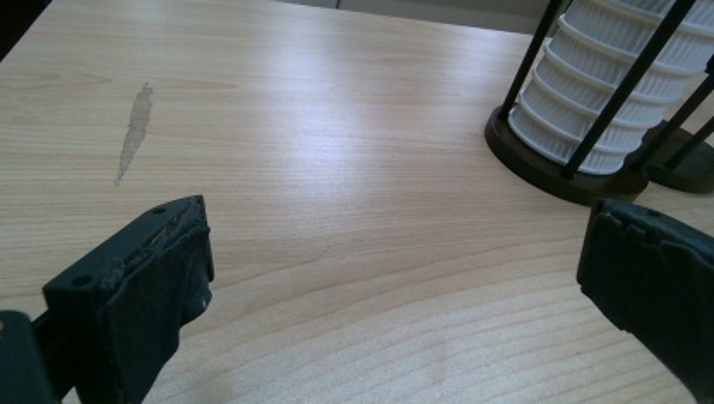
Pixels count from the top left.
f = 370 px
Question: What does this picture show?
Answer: It shows a gripper's two dark jaws above a light wood-grain surface, with ribbed white plastic pieces stacked in a dark holder at the upper right.

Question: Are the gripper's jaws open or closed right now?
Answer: The jaws are open, with a wide gap between them.

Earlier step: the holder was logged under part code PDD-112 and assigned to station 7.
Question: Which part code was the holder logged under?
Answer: The holder was logged under part code PDD-112.

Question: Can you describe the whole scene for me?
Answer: A light wood-grain tabletop fills most of the view, with a greyish mark on its left side and a bright reflection near the middle. At the upper right, a stack of ribbed white plastic pieces stands in a holder with a dark round base and black rods. Two dark gripper jaws reach in from the lower left and lower right.

Question: how far between the spot at x=74, y=245 and the pale scuff @ x=134, y=130
Answer: 7.6 centimeters

